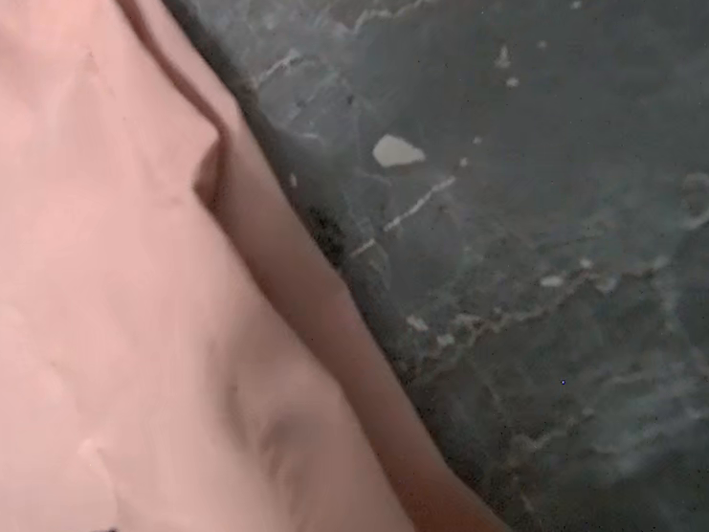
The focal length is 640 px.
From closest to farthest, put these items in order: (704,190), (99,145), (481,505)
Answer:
(704,190)
(481,505)
(99,145)

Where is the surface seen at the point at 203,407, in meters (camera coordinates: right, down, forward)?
(-0.028, 0.024, 0.121)

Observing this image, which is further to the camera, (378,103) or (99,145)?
(99,145)

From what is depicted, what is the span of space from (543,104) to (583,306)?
2.9 cm

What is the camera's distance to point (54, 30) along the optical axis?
135mm

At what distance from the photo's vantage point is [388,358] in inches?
4.47

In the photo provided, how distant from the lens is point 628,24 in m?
0.09

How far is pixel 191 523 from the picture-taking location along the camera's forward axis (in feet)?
0.42

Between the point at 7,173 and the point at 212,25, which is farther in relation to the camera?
the point at 7,173

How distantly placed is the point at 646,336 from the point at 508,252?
0.073ft

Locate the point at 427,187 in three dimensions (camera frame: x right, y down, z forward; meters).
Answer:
(0.012, -0.013, 0.106)

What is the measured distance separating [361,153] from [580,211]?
3.8cm

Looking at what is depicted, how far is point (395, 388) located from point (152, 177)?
61 millimetres

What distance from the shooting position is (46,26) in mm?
135

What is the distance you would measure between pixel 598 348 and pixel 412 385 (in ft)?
0.10

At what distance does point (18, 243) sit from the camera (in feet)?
0.48

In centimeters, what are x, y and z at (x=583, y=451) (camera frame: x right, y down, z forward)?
(3.4, 2.5, 9.9)

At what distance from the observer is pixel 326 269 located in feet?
0.38

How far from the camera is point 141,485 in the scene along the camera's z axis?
0.14 metres

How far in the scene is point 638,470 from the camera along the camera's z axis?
0.10 metres

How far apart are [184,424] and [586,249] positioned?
7.9 cm

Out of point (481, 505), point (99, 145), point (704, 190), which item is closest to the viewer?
point (704, 190)

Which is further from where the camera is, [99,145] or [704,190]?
[99,145]
